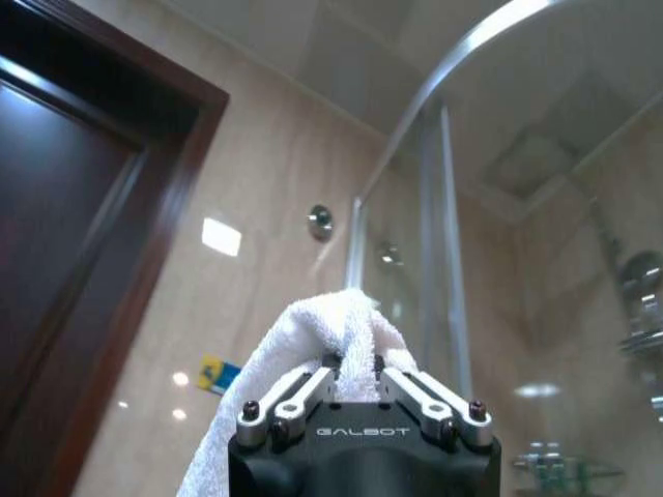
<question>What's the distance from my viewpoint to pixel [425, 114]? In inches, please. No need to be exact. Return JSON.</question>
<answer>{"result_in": 39}</answer>
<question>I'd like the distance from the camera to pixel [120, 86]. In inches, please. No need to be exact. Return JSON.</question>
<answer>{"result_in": 45}</answer>
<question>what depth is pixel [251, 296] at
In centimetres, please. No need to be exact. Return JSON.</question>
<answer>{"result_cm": 99}</answer>
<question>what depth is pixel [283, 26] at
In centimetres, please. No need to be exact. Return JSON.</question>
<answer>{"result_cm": 126}</answer>
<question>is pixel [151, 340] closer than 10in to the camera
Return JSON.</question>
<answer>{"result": false}</answer>
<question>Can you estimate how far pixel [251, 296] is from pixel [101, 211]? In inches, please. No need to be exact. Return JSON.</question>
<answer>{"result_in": 20}</answer>
